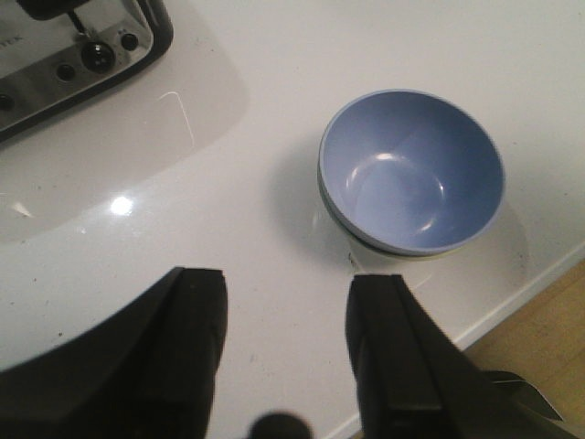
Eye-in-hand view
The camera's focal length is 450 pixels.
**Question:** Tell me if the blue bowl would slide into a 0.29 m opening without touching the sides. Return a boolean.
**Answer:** True

